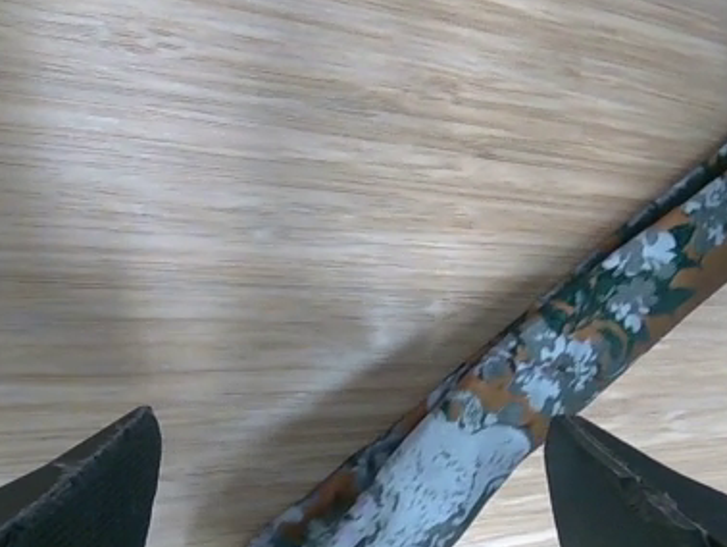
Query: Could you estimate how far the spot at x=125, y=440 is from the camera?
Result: 127 millimeters
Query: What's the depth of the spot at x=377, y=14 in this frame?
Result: 168 millimeters
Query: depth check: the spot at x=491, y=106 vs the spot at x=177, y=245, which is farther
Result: the spot at x=491, y=106
